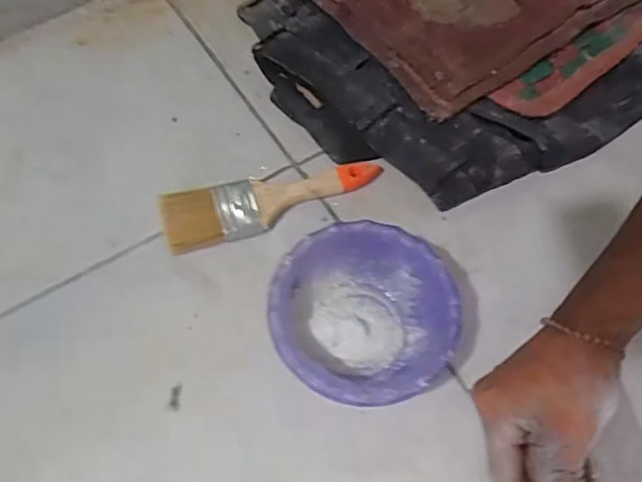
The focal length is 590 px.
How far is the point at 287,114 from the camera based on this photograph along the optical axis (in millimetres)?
539

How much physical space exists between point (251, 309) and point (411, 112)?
221 millimetres

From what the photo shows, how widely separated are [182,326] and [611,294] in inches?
11.49

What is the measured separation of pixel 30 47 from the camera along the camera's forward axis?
0.56m

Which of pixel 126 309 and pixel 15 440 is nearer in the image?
pixel 15 440

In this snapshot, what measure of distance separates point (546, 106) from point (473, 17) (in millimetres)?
112

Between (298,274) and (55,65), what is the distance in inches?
12.55

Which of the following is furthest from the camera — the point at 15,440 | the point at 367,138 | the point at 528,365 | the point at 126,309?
the point at 367,138

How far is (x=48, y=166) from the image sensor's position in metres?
0.50

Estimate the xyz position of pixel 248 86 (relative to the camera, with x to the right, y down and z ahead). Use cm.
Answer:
(-6.9, -14.6, 55.7)

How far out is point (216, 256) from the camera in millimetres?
463

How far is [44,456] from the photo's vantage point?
395 millimetres

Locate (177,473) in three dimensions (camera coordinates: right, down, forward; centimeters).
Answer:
(-9.8, 15.8, 40.2)

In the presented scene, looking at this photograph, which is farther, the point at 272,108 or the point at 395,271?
the point at 272,108

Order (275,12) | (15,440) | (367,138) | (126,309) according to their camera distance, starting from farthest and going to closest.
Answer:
1. (275,12)
2. (367,138)
3. (126,309)
4. (15,440)

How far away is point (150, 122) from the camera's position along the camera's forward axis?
20.82 inches

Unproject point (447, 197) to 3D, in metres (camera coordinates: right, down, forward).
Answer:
(0.105, -0.036, 0.488)

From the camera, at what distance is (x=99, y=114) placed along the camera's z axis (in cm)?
52.8

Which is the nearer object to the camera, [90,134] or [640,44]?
[90,134]

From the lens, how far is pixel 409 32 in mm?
540

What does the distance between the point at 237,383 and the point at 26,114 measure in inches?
11.99

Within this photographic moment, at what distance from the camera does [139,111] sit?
1.746ft

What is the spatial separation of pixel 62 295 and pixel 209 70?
25.0 centimetres
